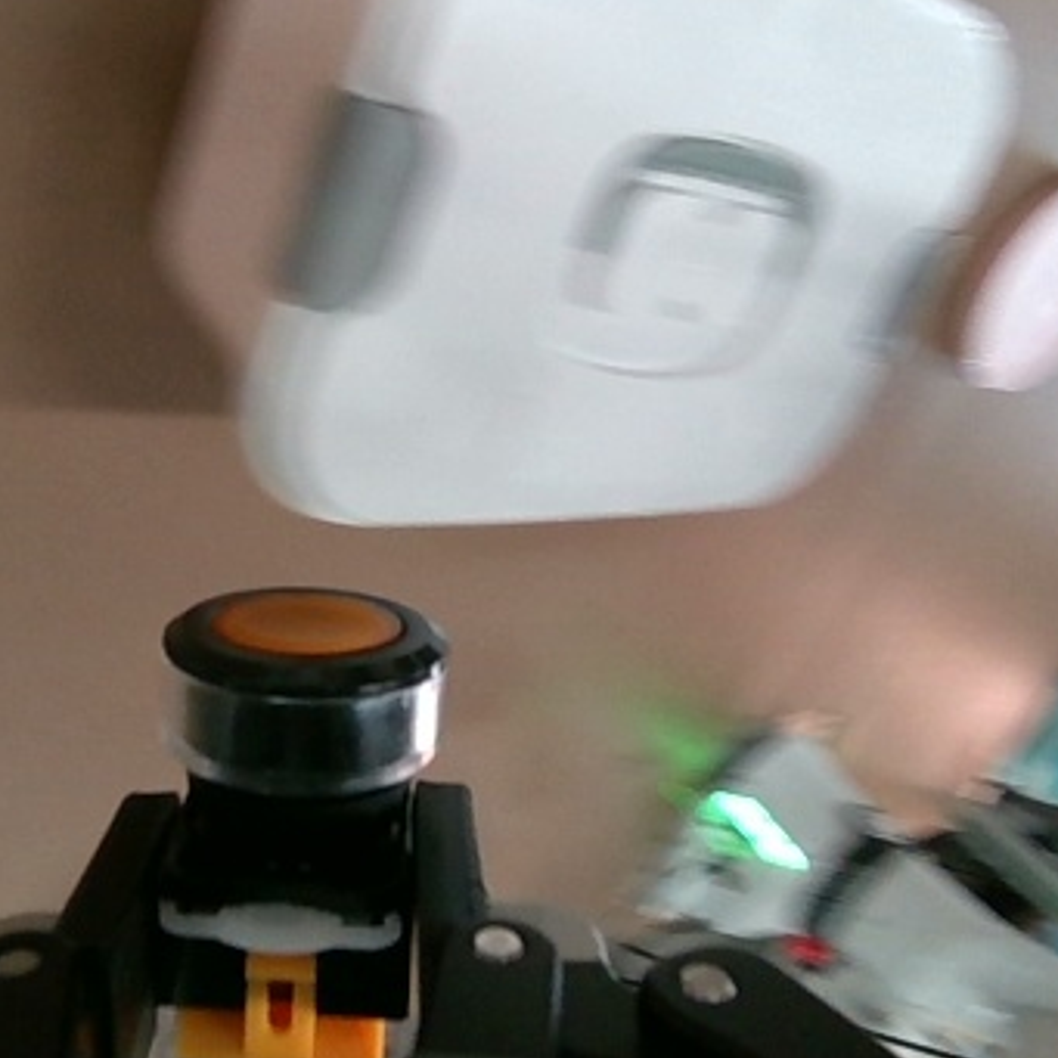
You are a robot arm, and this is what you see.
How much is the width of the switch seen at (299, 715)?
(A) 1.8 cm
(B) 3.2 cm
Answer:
(B)
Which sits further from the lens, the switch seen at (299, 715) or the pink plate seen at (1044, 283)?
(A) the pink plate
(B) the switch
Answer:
(A)
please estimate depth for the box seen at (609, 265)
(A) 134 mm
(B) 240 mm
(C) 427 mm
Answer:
(C)
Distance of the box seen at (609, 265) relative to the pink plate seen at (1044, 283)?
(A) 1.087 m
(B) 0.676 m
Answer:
(B)
